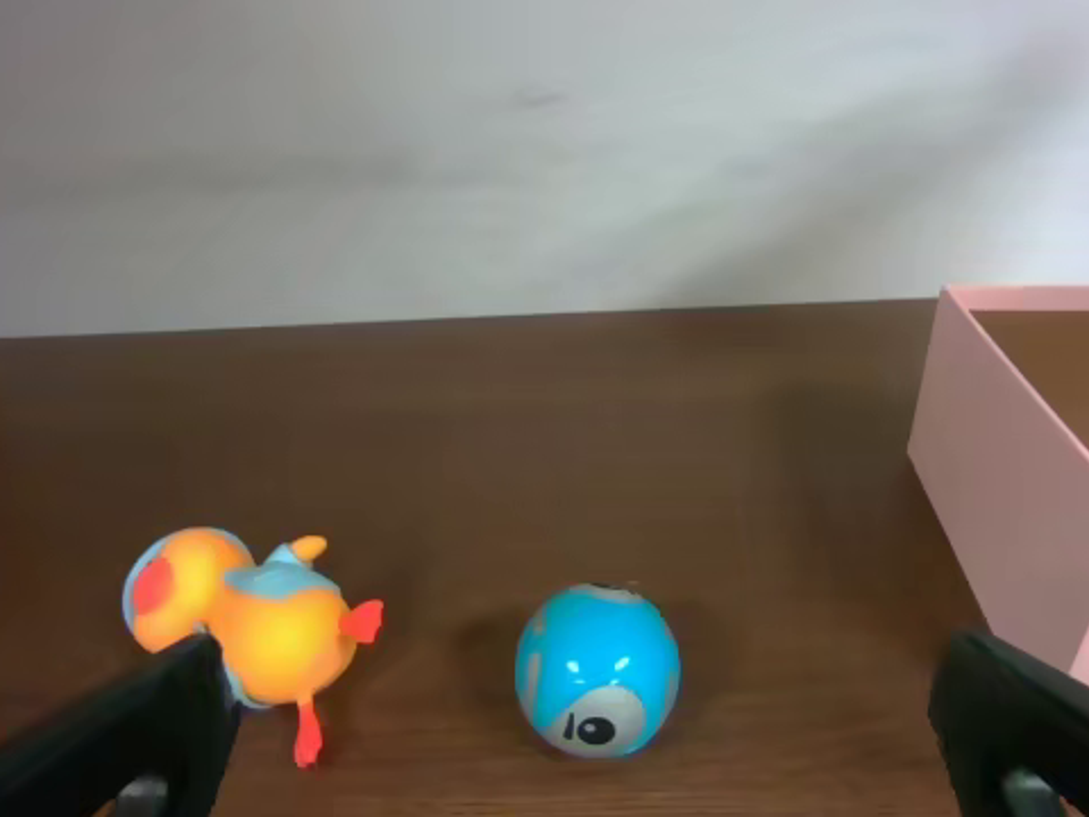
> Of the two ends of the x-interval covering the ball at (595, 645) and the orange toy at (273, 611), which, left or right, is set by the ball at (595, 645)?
Right.
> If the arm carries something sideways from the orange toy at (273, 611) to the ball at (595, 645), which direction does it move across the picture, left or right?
Right.
